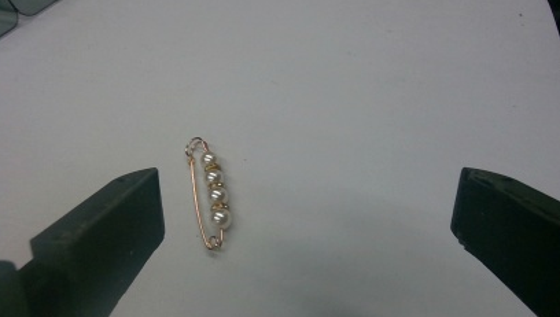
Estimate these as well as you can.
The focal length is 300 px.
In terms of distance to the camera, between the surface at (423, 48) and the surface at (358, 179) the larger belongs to the surface at (423, 48).
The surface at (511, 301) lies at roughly 13.9 cm from the camera.
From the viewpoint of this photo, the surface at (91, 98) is 23.6 cm away.
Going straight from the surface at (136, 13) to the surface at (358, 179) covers 29.6 cm.
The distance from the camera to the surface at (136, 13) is 31.8 cm.
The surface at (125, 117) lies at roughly 22.1 cm from the camera.
